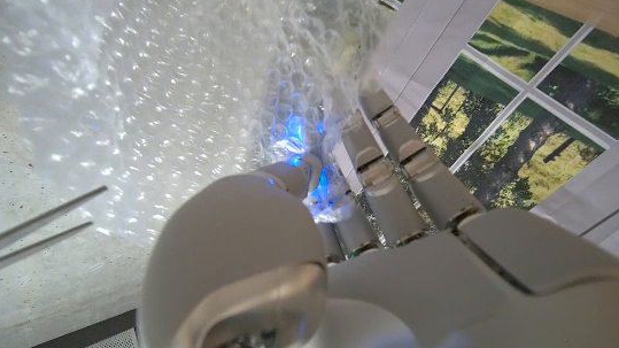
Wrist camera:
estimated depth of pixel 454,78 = 43.0 cm
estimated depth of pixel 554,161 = 34.0 cm
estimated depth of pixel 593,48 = 31.4 cm
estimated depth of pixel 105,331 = 116.6 cm
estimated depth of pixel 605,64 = 30.7 cm
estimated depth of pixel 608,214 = 30.1 cm
